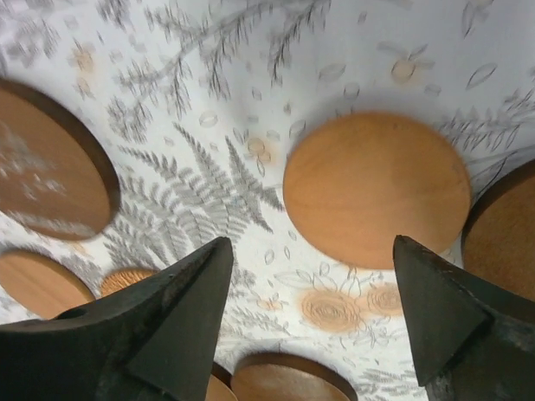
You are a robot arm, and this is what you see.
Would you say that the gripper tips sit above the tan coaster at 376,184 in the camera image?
No.
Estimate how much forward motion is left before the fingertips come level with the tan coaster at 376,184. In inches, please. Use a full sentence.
The fingertips would come level with the tan coaster at 376,184 after a forward move of 1.4 in.
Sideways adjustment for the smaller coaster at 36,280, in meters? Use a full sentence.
Compared with the fingertips, the smaller coaster at 36,280 sits off to the side by 0.225 m to the left.
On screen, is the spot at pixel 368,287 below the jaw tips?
Yes.
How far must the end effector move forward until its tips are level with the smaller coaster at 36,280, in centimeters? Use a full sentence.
The remaining forward travel before the fingers are even with the smaller coaster at 36,280 is 5.9 cm.
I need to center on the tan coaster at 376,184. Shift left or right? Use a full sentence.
In the photo, the tan coaster at 376,184 is found to the right of the gripper.
